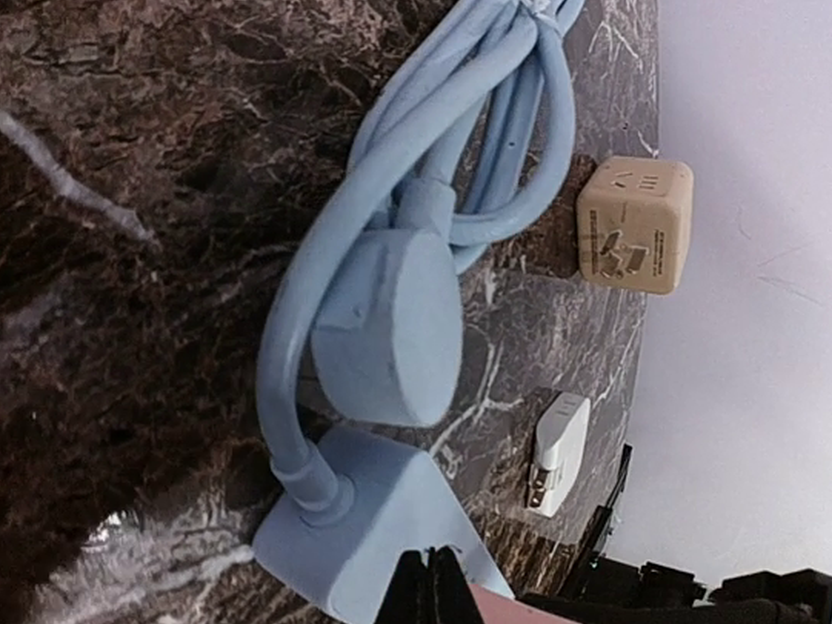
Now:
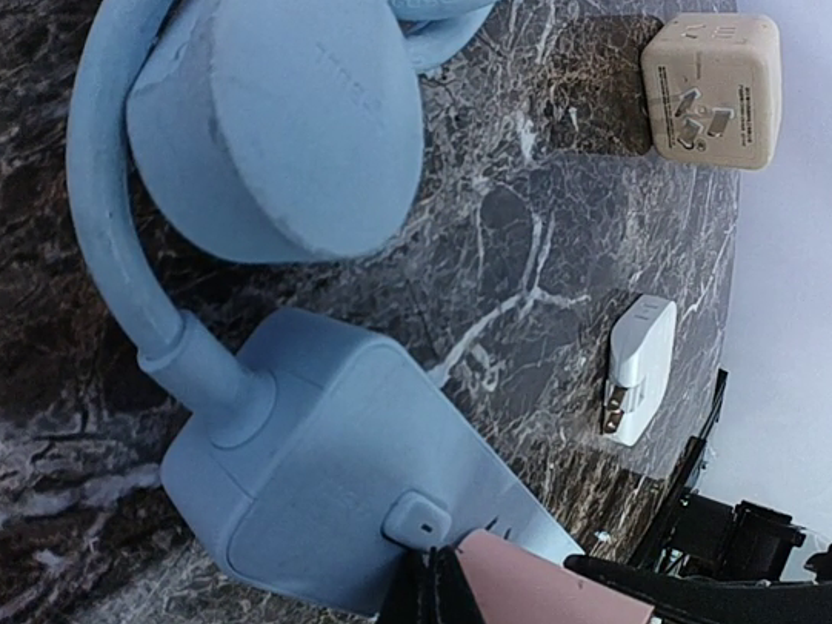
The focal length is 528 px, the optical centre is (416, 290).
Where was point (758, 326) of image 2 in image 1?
[662, 406]
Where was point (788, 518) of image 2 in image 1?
[690, 576]
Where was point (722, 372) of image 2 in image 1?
[626, 447]
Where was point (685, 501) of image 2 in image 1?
[594, 564]
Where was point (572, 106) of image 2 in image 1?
[523, 254]
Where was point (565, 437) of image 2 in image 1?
[498, 511]
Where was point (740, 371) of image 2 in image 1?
[644, 444]
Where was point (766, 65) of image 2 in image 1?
[679, 213]
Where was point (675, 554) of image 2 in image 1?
hidden
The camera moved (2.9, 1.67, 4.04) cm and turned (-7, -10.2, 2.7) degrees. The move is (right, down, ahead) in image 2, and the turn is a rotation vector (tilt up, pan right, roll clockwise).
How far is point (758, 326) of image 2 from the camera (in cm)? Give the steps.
In image 1: (662, 406)
Lens distortion: too large to triangulate
Estimated depth ≈ 53.3 cm
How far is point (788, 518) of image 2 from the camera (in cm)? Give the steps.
In image 1: (690, 576)
Lens distortion: too large to triangulate
Estimated depth ≈ 37.8 cm
